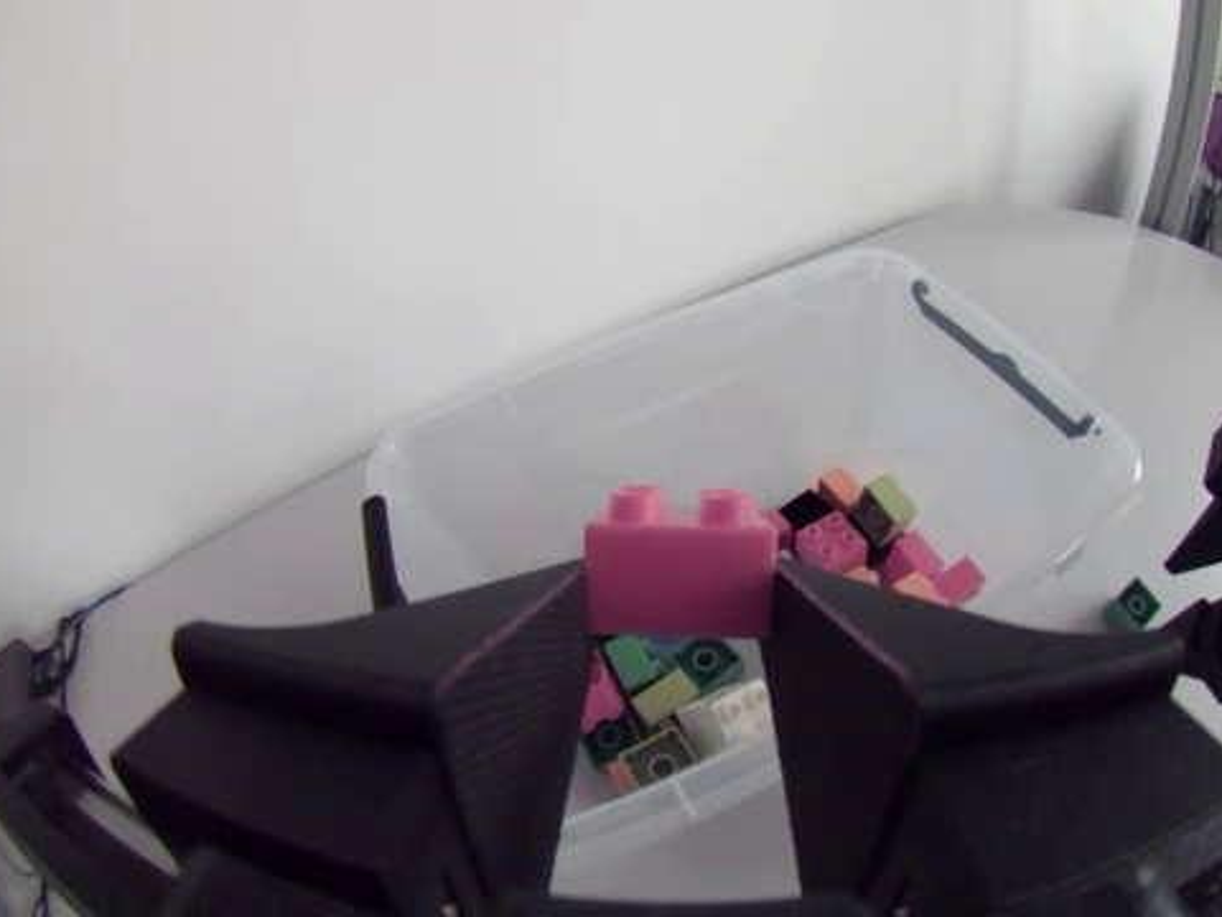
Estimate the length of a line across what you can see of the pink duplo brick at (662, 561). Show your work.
Physical size ≈ 3.3 cm
Edges: (585, 557), (776, 567)
Size in pixels = √((776 - 585)² + (567 - 557)²) = 191 px
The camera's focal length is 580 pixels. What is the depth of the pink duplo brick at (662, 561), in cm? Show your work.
Depth = focal length · physical size / size in pixels = 580 · 3.3 / 191 = 10.0 cm
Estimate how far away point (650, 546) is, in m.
0.10
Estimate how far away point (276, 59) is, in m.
0.27
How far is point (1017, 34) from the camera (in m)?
0.57
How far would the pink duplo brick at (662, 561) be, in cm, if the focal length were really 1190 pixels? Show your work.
Depth = focal length · physical size / size in pixels = 1190 · 3.3 / 191 = 20.6 cm
